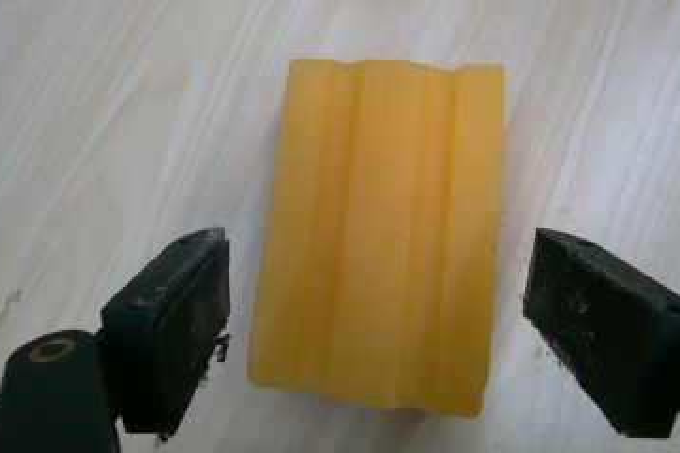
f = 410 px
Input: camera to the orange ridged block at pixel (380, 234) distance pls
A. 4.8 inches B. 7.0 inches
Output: A.
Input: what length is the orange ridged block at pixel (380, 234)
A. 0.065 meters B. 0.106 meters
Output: B.
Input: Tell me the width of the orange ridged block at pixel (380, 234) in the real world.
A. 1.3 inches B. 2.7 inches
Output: B.
